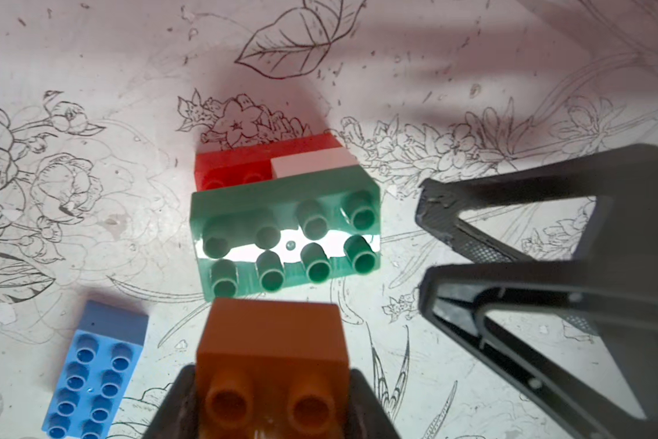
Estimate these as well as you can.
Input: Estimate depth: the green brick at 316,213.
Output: 12.5 cm.
